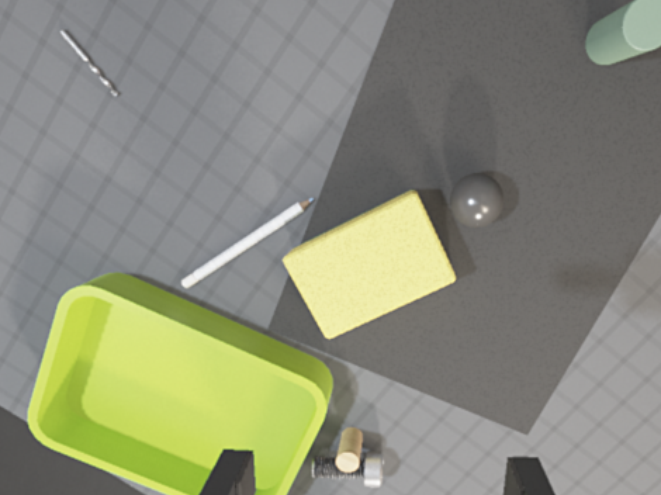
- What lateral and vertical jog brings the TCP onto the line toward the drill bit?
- 21.9 centimeters to the left, then 15.2 centimeters up
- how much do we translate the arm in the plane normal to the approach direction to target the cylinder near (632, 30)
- 14.7 centimeters to the right, then 15.9 centimeters up
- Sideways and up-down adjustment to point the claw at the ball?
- 6.5 centimeters to the right, then 5.6 centimeters up
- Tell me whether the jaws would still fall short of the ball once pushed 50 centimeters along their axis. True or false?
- False
